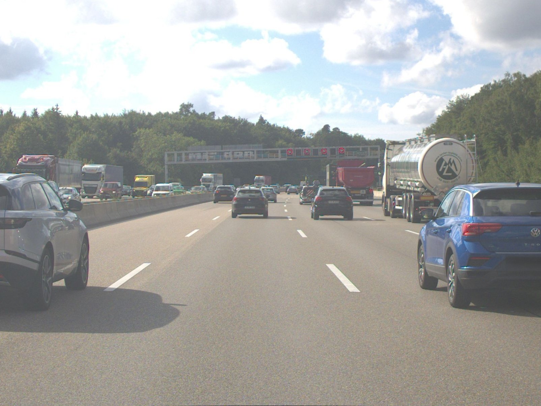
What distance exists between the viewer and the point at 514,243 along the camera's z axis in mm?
12446

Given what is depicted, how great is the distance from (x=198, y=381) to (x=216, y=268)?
12.0 metres

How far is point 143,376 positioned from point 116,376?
0.75 ft

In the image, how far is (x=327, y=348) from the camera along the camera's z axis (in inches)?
431

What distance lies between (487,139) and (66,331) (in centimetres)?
3540

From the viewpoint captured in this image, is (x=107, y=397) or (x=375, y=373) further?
(x=375, y=373)

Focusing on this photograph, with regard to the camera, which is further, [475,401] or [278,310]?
[278,310]

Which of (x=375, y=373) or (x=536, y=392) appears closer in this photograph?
(x=536, y=392)

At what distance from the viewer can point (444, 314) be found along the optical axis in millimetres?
13761

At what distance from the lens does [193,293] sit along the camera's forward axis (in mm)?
16346

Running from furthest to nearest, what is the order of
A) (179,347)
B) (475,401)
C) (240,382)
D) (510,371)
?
(179,347) > (510,371) > (240,382) > (475,401)

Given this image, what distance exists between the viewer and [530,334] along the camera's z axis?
12.0 m

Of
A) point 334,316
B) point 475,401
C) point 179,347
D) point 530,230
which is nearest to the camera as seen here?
point 475,401

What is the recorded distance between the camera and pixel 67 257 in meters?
14.7

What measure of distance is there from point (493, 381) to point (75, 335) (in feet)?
15.1

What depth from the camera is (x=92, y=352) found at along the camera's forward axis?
10.7m

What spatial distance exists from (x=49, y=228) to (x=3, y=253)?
1632mm

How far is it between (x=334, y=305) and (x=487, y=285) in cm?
265

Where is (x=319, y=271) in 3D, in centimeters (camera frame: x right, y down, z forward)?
(86, 119, 2034)

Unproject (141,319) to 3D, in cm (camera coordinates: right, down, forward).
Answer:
(-147, 132, 1317)

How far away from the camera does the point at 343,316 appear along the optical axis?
1356 centimetres

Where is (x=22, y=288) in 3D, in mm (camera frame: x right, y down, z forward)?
(-2604, 890, 12137)

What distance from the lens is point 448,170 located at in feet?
149
